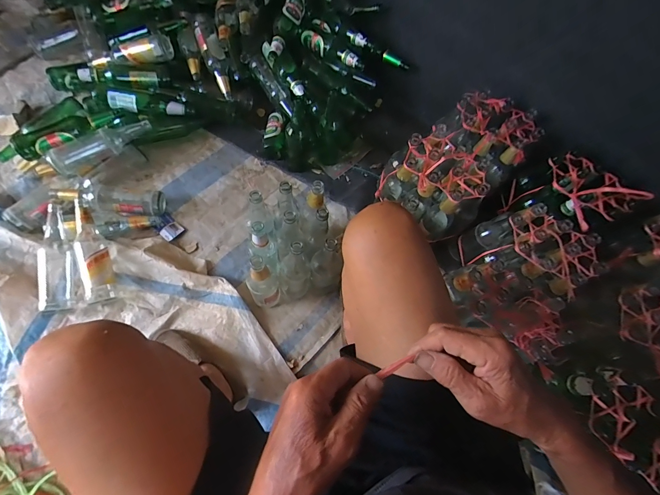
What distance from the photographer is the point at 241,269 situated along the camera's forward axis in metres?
0.900

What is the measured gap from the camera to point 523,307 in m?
0.674

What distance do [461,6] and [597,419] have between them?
115.0 cm

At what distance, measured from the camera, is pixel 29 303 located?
80.1 centimetres

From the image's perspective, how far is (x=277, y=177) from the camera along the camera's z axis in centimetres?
105.9

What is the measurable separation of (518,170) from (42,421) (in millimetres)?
1115

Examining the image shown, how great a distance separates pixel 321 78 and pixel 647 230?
1.009 metres

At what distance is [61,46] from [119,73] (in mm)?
459

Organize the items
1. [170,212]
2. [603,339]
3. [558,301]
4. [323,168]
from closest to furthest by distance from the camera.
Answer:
1. [558,301]
2. [603,339]
3. [170,212]
4. [323,168]

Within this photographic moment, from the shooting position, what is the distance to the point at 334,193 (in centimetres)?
104.5

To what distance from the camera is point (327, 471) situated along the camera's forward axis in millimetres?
250

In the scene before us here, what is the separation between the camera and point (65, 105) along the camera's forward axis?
1063 mm

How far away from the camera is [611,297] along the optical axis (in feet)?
2.456

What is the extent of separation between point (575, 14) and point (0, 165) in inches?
63.25

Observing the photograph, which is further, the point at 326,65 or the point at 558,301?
the point at 326,65

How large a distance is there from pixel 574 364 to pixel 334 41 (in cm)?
114.6

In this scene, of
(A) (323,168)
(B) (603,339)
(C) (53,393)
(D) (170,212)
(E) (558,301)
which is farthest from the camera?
(A) (323,168)

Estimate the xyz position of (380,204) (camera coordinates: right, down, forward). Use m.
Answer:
(0.067, -0.057, 0.430)

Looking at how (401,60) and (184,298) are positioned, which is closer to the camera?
(184,298)

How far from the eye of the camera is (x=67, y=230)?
84.3cm

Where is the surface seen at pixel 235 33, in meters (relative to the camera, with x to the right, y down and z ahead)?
(-0.306, -0.695, 1.051)

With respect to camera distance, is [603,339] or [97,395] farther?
[603,339]

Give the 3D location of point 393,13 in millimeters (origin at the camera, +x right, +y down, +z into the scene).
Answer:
(203, -750, 1039)
